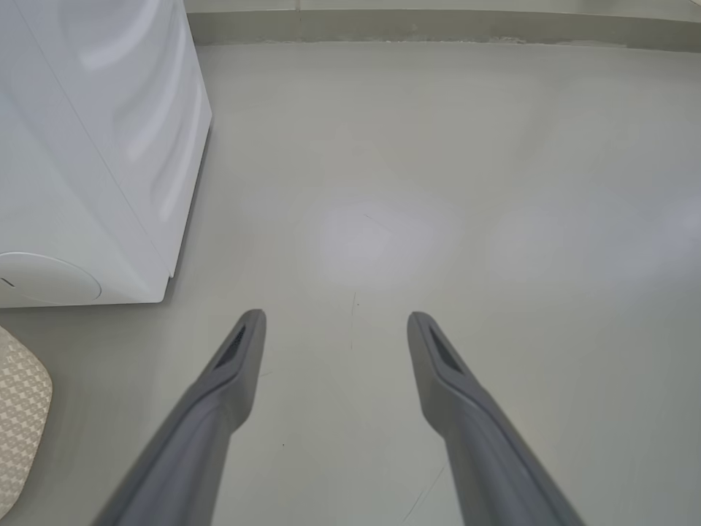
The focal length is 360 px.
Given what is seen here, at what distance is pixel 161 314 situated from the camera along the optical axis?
15.80 inches

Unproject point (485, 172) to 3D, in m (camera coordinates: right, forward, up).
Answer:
(0.202, 0.554, 0.137)

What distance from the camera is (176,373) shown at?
362mm

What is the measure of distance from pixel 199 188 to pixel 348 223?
0.763 feet

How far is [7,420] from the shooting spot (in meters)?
0.272

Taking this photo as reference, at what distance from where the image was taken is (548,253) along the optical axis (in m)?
0.467

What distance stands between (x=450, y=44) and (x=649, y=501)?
835 mm

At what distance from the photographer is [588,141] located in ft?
1.993

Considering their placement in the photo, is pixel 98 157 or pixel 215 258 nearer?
pixel 98 157

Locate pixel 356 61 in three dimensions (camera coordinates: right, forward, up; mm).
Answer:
(13, 738, 416)

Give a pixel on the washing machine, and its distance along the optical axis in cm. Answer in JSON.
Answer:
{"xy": [40, 145], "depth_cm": 22.3}

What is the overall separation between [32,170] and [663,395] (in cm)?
58.7

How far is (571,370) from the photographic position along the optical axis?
376 millimetres

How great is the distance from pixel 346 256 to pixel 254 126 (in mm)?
320

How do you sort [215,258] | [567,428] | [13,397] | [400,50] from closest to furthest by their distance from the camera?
[13,397], [567,428], [215,258], [400,50]

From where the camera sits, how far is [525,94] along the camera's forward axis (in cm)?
68.6

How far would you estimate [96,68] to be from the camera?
27.4 centimetres

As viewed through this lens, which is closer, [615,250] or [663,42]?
[615,250]
